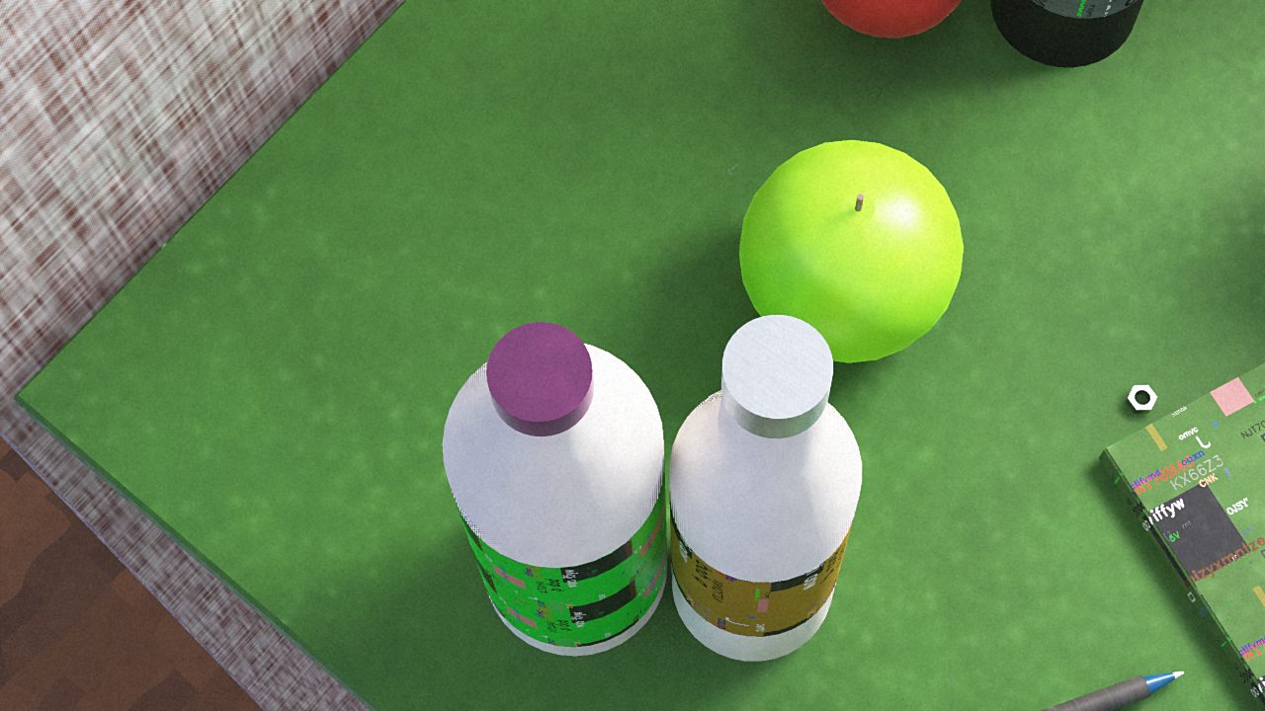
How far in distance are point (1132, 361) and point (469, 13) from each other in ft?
0.996

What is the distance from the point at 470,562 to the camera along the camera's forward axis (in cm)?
79.1

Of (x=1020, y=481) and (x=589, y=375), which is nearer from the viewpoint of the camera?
(x=589, y=375)

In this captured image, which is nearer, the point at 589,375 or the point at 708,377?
the point at 589,375

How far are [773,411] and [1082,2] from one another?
0.318m

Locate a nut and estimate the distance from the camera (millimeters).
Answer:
[1144, 392], 805 millimeters

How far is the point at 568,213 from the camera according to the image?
0.841 meters

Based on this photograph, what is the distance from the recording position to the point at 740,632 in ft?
2.409

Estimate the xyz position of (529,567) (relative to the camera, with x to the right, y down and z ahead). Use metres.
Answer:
(-0.032, 0.067, 0.663)

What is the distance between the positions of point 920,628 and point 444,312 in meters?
0.221

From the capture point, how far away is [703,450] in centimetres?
63.0

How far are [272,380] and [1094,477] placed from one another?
317mm

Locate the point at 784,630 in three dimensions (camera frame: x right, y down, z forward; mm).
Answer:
(53, 96, 735)

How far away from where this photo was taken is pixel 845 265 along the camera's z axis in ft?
2.465

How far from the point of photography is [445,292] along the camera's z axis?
0.830 meters

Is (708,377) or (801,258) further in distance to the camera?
(708,377)

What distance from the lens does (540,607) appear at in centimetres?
71.3

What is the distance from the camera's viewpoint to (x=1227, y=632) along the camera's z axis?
764 millimetres
